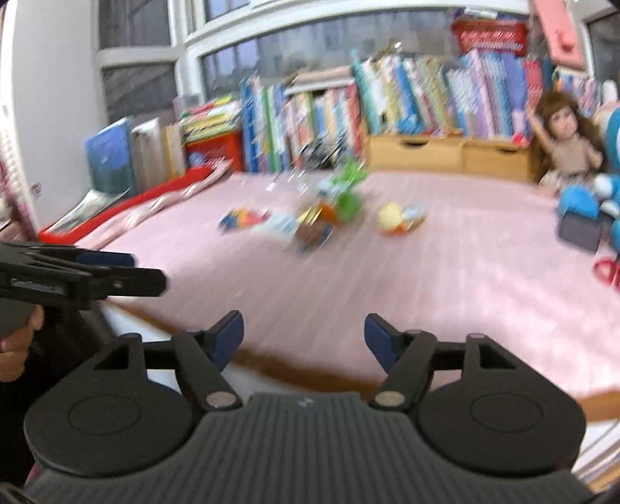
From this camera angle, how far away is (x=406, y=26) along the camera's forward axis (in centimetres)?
70.9

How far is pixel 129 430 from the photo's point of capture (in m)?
0.040

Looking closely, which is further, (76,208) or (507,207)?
(76,208)

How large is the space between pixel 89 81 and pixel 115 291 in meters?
0.938

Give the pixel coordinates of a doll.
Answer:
(569, 135)

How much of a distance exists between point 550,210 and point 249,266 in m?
0.503

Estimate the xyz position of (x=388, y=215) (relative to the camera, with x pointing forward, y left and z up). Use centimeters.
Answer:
(38.3, -11.2, 4.3)

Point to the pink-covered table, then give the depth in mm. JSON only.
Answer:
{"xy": [465, 278], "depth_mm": 257}

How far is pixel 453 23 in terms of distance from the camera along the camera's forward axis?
50.6 cm

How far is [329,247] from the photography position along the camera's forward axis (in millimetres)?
354

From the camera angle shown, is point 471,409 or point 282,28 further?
point 282,28

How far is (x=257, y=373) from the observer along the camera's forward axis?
212 mm

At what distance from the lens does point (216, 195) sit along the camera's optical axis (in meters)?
0.666

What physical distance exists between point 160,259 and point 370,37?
93.8cm

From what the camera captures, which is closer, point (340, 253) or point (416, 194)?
point (340, 253)

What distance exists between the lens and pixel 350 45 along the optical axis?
823 mm

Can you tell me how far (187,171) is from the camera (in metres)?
0.913

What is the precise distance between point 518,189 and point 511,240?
263mm

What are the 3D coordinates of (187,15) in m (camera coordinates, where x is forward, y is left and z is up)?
(0.867, 0.516, 1.002)
